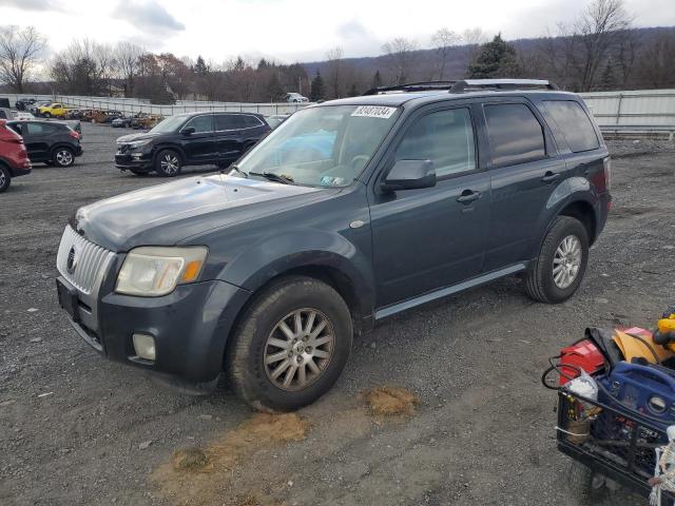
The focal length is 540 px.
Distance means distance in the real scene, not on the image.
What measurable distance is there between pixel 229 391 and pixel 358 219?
4.65ft

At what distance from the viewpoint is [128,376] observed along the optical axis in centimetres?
372

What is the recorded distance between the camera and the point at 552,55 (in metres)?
61.8

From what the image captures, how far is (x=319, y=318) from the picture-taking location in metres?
3.27

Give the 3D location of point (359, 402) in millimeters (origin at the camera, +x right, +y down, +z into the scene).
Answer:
(137, 946, 3404)

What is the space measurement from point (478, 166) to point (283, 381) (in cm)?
219

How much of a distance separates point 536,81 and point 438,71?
73.5m

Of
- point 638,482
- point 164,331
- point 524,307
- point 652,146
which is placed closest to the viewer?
point 638,482

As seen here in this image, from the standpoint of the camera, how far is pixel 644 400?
7.38 ft

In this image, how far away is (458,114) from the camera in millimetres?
4059

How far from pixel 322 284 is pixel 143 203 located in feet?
4.15

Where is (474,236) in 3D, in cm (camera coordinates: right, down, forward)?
(103, -12, 403)

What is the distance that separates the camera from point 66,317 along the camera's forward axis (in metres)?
4.69

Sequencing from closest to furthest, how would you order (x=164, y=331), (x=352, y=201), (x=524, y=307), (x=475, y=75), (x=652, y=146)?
(x=164, y=331) < (x=352, y=201) < (x=524, y=307) < (x=652, y=146) < (x=475, y=75)

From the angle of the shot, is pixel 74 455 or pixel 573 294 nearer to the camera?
pixel 74 455

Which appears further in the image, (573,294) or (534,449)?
(573,294)

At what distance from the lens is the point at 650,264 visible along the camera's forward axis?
6.18 meters

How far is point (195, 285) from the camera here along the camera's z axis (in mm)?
2797

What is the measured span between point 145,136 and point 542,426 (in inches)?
552

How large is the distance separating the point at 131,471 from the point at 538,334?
124 inches

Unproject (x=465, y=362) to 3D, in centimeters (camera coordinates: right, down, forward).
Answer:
(94, 80, 393)

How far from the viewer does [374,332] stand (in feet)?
14.6

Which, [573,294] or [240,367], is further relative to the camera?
[573,294]
